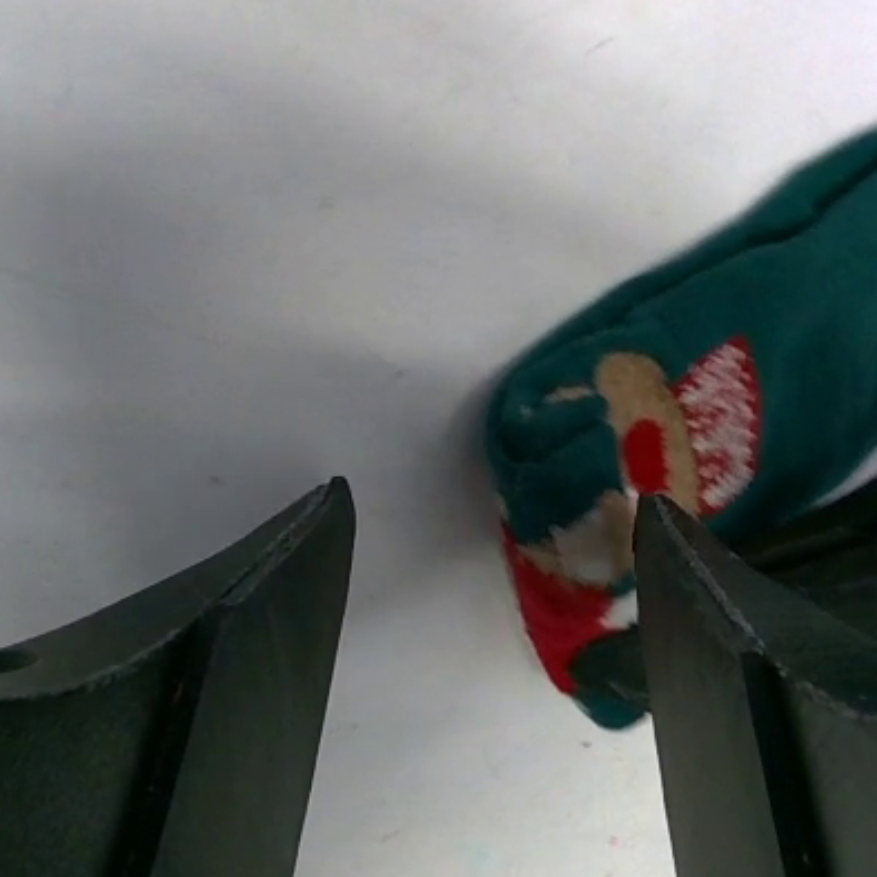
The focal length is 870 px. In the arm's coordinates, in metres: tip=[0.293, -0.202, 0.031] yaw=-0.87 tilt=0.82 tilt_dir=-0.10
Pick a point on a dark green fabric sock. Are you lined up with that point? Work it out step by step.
Dark green fabric sock: at (731, 381)
Going straight down, the gripper lands at: (422, 463)
Error right in the image ≈ 0.070 m
Error up in the image ≈ 0.007 m
Image right, in the arm's axes = (cos(yaw), sin(yaw)) = (cos(-0.87), sin(-0.87)) = (0.645, -0.764)
Image up, in the arm's axes = (-sin(yaw), cos(yaw)) = (0.764, 0.645)
Move = error right × image right + error up × image up = 0.070 × (0.645, -0.764) + 0.007 × (0.764, 0.645) = (0.050, -0.049) m
Target = tip + move = (0.293, -0.202) + (0.050, -0.049) = (0.343, -0.251) m
Length of the move = √(0.050² + (-0.049)²) = 0.070 m
Lined up (within 0.02 m)? 0.070 ≥ 0.02, so no
